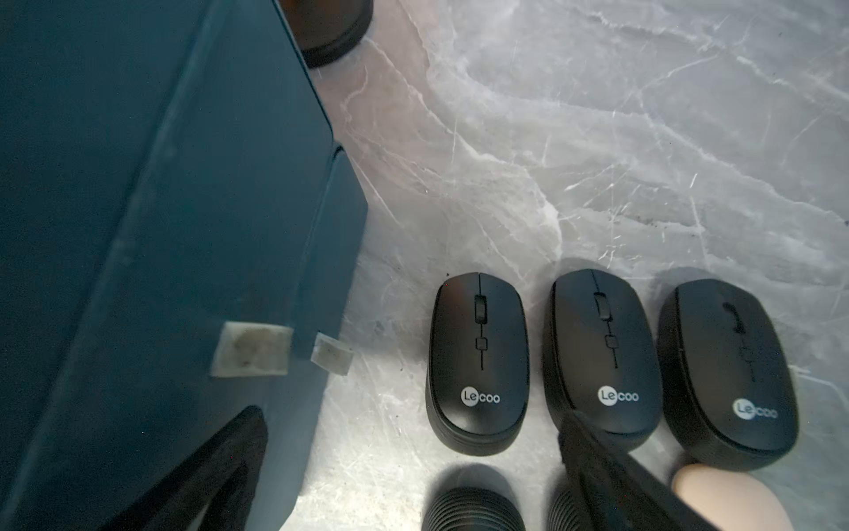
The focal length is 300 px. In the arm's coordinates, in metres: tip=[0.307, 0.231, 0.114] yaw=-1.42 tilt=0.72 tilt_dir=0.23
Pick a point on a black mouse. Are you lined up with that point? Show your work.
Black mouse: pixel (476, 390)
Spot straight below the gripper: (425, 390)
Error right in the image ~ 0.029 m
Error up in the image ~ 0.002 m
Image right, in the arm's axes = (cos(yaw), sin(yaw)) = (cos(-1.42), sin(-1.42)) = (0.150, -0.989)
Image up, in the arm's axes = (-sin(yaw), cos(yaw)) = (0.989, 0.150)
Move = error right * image right + error up * image up = 0.029 * (0.150, -0.989) + 0.002 * (0.989, 0.150) = (0.006, -0.028) m
Goal = tip + move = (0.307, 0.231) + (0.006, -0.028) = (0.313, 0.203) m
Distance to move = sqrt(0.006**2 + (-0.028)**2) = 0.029 m
Lined up (within 0.02 m)? 0.029 >= 0.02, so no
